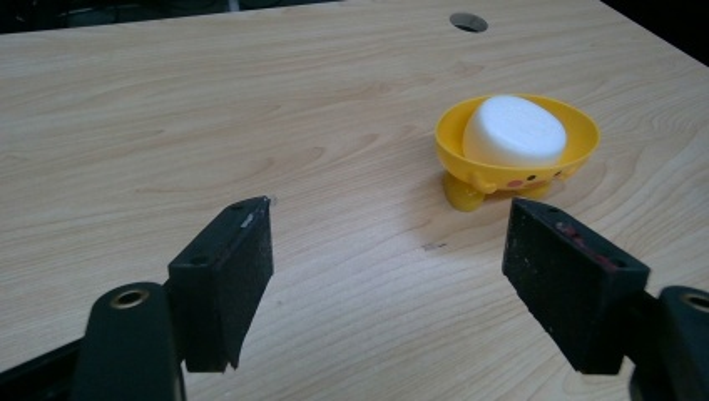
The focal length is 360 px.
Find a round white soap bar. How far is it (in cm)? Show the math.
Pixel: (515, 134)
Endpoints: (466, 126), (566, 136)
Size in pixels = √((566 − 466)² + (136 − 126)²) = 100 px
Real size ≈ 6.6 cm
Depth = focal length × real size ÷ size in pixels = 360 × 6.6 ÷ 100 = 23.8 cm
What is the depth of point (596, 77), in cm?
41.0
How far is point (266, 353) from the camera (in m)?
0.202
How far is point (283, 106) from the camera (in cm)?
32.5
